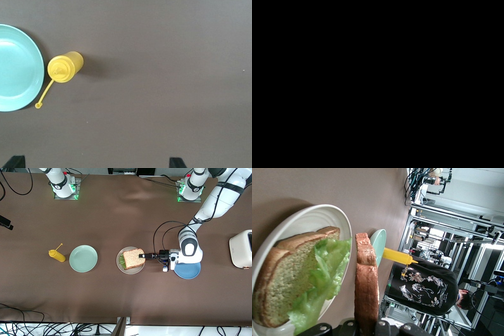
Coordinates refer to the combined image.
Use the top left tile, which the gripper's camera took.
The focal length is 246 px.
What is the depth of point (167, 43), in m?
0.550
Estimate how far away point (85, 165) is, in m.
0.608
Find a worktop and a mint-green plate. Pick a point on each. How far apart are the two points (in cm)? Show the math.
Worktop: pixel (196, 15), depth ≈ 53.9 cm
Mint-green plate: pixel (0, 68), depth ≈ 56.8 cm
Offset across the image ≈ 46.1 cm
Depth offset = 56.8 - 53.9 = 2.9 cm
Total distance = sqrt(offset across the image^2 + depth offset^2) = sqrt(46.1^2 + 2.9^2) = 46.2 cm
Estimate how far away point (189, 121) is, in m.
0.579
